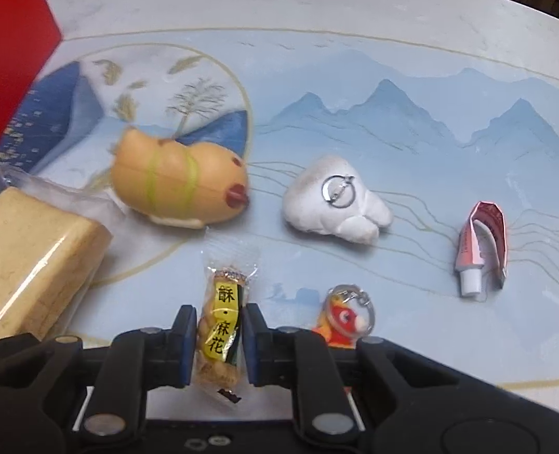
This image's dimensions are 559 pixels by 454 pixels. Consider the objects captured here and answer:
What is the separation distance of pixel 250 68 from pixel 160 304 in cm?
20.2

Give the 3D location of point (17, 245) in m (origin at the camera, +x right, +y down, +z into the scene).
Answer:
(-0.132, 0.010, 0.164)

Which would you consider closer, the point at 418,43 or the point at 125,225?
the point at 125,225

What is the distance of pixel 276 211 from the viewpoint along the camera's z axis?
230mm

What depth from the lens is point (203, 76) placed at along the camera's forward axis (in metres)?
0.294

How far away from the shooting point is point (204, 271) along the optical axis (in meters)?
0.210

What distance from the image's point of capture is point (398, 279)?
208 millimetres

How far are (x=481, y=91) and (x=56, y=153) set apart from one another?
13.94 inches

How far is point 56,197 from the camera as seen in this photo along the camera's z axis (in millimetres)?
233

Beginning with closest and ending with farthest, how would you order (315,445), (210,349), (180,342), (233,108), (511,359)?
(315,445), (180,342), (210,349), (511,359), (233,108)

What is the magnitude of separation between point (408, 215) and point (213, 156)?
0.398 feet

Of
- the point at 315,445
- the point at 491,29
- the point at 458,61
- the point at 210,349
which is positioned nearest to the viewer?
the point at 315,445

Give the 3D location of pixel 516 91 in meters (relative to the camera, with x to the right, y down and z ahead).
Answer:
(0.224, -0.122, 0.294)

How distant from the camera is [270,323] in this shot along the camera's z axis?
0.196 meters

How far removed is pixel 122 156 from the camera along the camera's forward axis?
0.194 m

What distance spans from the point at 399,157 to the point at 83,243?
20.2 cm

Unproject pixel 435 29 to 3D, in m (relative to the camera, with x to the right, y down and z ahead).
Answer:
(0.167, -0.197, 0.336)

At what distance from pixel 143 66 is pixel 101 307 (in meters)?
0.216

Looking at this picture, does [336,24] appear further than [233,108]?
Yes

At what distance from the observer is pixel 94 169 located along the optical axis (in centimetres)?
24.7

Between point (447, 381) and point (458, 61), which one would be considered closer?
point (447, 381)

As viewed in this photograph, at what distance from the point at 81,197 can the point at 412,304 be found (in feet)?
0.712

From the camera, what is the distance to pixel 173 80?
0.961 feet
